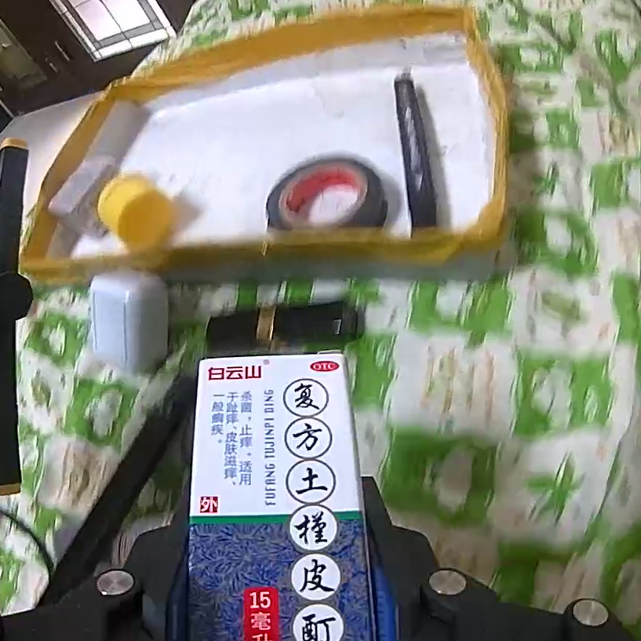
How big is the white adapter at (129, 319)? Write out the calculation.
True span ~ 5.3 cm
Opposite edges: (129, 271), (129, 373)
Span in pixels = 373 - 271 = 102 px
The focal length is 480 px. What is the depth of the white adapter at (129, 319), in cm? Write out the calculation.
Distance from the camera = focal length * true span / span in pixels = 480 * 5.3 / 102 = 24.9 cm
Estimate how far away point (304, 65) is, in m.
0.300
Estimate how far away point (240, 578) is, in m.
0.085
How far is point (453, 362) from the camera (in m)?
0.187
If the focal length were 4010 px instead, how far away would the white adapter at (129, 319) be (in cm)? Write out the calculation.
Distance from the camera = focal length * true span / span in pixels = 4010 * 5.3 / 102 = 208.4 cm
